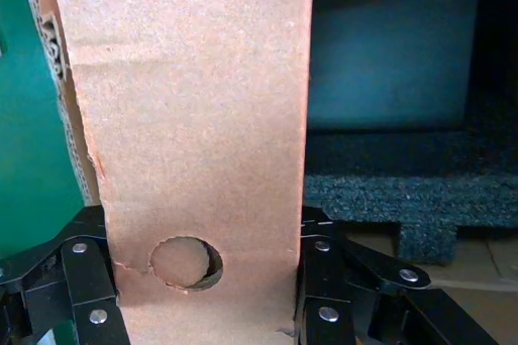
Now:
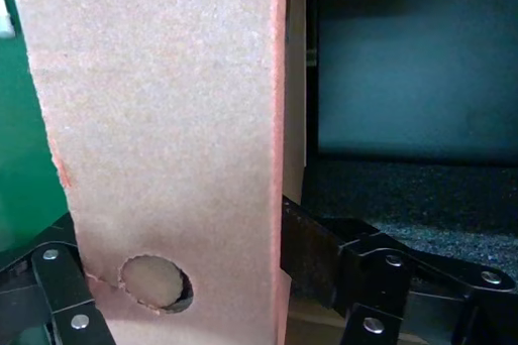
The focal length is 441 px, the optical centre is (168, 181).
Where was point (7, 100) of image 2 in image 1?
out of view
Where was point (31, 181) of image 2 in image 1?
[18, 195]
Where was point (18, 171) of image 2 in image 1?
[5, 187]
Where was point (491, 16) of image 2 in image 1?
[401, 8]
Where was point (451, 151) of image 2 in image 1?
[382, 122]
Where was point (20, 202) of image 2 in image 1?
[8, 217]
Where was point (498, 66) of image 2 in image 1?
[411, 48]
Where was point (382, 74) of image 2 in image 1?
[320, 59]
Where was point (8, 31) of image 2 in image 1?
out of view
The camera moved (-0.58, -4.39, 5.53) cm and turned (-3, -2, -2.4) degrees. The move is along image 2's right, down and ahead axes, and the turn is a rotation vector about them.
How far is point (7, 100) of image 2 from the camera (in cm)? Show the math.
Match in image 1: out of view, so can't triangulate
Depth ~ 116.8 cm
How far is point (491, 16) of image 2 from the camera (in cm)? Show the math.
Match in image 1: (401, 8)
Lens distortion: small
With the camera's turn undone = (401, 8) rotated by (3, 2, 2.4) degrees = (434, -12)
Disparity in x = 434 - 491 = -57 px
Pixels from centre = 434 - 168 = 266 px
Depth = (focal length * move right - pixels from centre * move ahead) / disparity = (441 * (-0.58) - 266 * 5.53) / (-57) = (-255.78 - 1470.98) / (-57) = -1726.76 / (-57) = 30.3 cm
